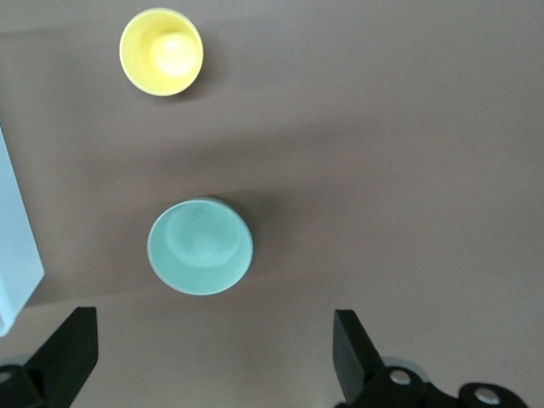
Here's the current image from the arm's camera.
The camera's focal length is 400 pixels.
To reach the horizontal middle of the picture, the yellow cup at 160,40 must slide right.
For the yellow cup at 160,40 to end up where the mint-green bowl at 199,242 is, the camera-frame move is 3.4 cm right, 23.3 cm down and 8.3 cm forward.
